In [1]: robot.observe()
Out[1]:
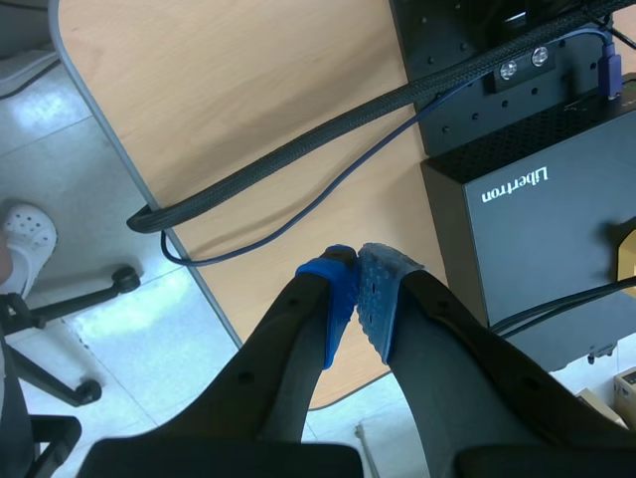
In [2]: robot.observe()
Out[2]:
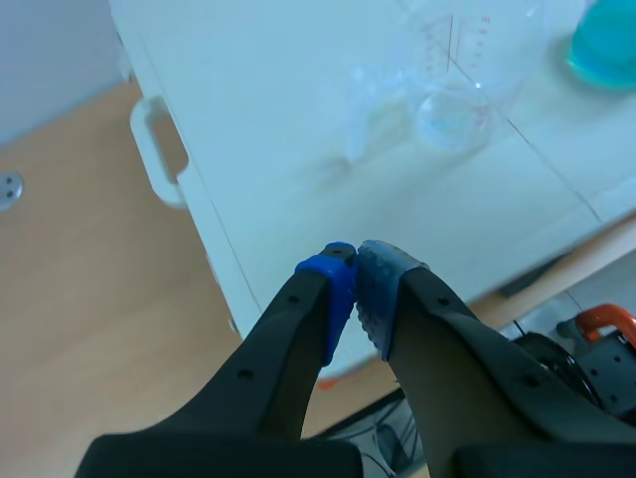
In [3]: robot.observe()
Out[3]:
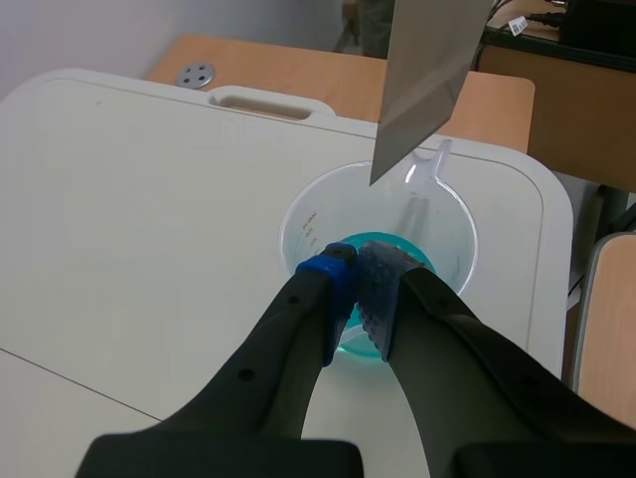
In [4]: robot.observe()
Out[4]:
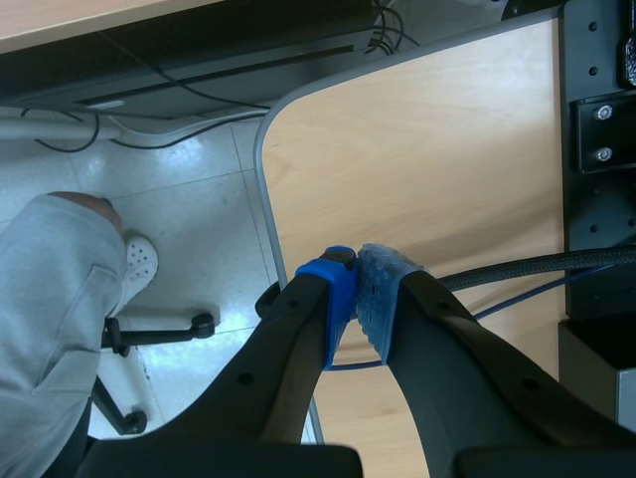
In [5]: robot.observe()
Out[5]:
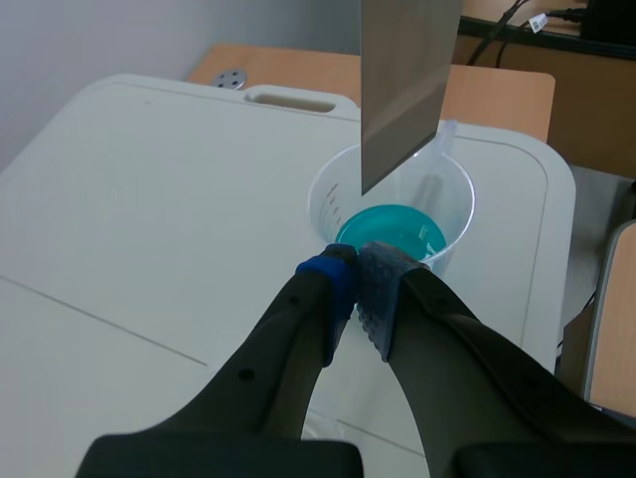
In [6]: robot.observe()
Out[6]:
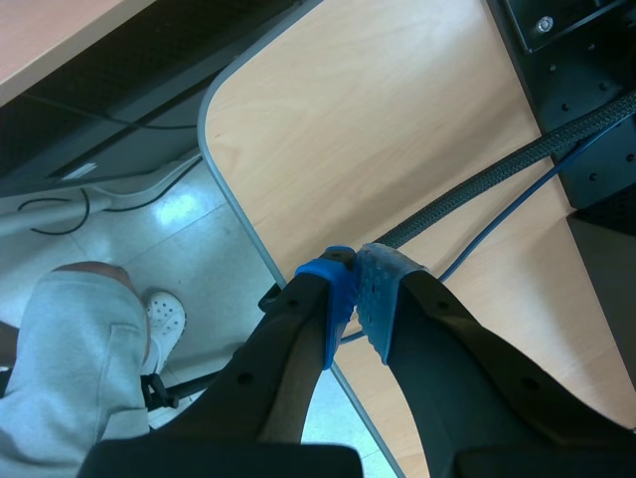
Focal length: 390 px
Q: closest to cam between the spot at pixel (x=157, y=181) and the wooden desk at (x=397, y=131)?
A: wooden desk at (x=397, y=131)
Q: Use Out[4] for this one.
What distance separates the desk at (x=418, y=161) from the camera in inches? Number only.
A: 12.3
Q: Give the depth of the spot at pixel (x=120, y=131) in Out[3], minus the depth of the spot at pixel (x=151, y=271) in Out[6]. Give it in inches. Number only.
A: -30.8
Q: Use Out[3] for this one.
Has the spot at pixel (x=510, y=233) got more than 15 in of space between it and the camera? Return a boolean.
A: false
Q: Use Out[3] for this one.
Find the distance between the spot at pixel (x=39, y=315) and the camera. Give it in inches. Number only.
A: 11.3
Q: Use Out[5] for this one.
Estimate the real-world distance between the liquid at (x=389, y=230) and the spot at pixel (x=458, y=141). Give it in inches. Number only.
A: 4.9
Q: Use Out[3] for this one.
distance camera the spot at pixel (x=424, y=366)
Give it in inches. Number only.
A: 3.6
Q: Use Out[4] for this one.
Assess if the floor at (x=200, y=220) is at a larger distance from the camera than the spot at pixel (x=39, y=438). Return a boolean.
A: true
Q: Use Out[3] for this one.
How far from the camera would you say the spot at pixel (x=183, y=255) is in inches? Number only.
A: 11.8
